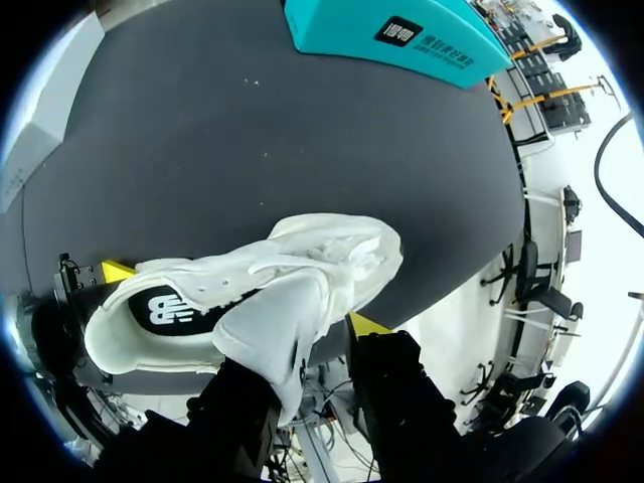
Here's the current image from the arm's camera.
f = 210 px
the surface at x=420, y=67 z-depth - 262 millimetres
the surface at x=481, y=139 or the surface at x=409, y=324 farther away - the surface at x=409, y=324
distance camera to the surface at x=168, y=105 - 165 millimetres
Euclidean the surface at x=420, y=67–the surface at x=481, y=139 - 214 millimetres
distance from the surface at x=168, y=105 to the surface at x=406, y=271 - 371 millimetres
